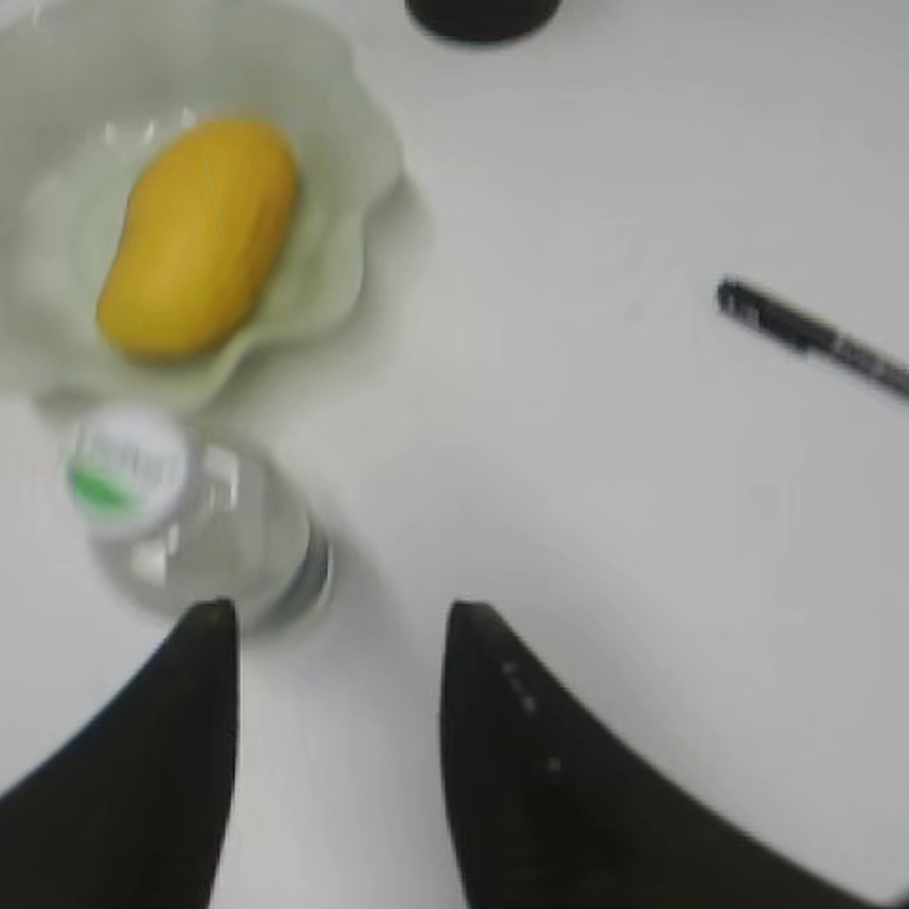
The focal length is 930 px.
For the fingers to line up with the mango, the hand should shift 4.6 cm to the left.
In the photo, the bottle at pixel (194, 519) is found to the left of the gripper.
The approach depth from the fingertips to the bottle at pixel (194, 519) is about 10.2 cm.
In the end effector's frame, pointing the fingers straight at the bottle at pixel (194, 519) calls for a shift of 3.3 cm to the left and 2.7 cm down.
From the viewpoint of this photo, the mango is 36.3 cm away.
